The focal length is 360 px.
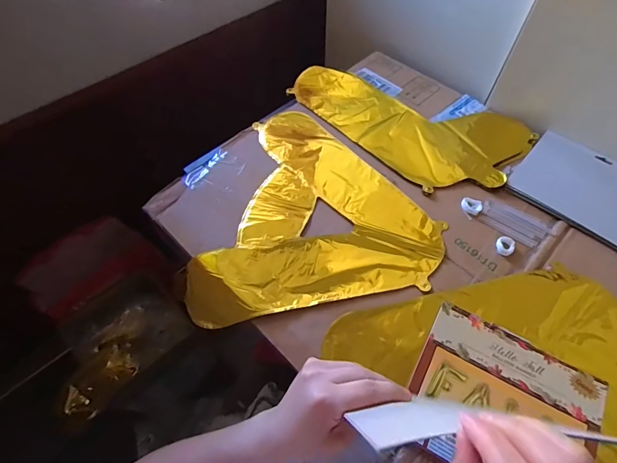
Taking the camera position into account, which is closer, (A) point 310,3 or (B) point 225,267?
(B) point 225,267

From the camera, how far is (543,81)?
0.593 meters

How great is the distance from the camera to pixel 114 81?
2.621 feet

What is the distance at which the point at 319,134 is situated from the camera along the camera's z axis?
64.3cm

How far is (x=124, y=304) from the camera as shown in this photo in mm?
1102

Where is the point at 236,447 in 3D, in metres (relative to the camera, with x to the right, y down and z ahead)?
(-0.063, 0.189, 0.319)

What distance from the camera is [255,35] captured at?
1.049 meters

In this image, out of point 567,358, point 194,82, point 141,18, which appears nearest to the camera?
point 567,358

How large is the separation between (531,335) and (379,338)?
0.190m

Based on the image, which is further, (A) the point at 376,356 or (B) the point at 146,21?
(B) the point at 146,21

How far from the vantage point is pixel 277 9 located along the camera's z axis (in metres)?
1.052

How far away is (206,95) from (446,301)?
2.886ft

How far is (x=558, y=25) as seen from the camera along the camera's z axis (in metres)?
0.534

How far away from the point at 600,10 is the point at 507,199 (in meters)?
0.274

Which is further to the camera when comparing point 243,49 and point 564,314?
point 243,49

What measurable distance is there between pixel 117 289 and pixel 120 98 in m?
0.537

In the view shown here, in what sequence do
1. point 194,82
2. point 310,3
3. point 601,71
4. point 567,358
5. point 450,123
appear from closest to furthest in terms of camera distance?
point 567,358 < point 601,71 < point 450,123 < point 194,82 < point 310,3

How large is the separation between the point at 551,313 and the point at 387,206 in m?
0.255

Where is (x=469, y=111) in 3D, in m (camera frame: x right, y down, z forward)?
(0.302, -0.225, 0.680)

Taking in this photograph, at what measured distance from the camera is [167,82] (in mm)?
913

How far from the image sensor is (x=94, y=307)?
39.91 inches

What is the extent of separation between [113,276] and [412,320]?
0.869 m

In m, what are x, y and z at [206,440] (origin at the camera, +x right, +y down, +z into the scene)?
(-0.098, 0.201, 0.350)
